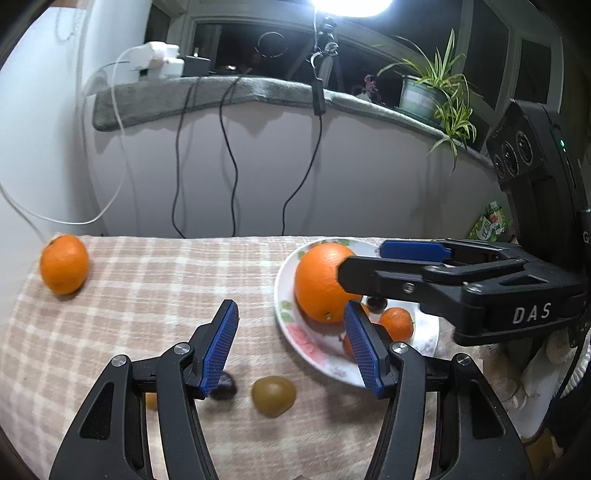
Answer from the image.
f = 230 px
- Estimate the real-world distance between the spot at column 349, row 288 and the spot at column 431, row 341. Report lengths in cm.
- 15 cm
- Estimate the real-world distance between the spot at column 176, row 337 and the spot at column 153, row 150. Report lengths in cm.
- 34 cm
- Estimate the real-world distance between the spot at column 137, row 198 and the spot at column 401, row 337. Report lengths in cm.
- 50 cm
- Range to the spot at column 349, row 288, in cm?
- 11 cm
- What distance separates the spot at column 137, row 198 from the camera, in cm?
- 39 cm
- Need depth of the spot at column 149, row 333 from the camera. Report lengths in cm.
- 17 cm
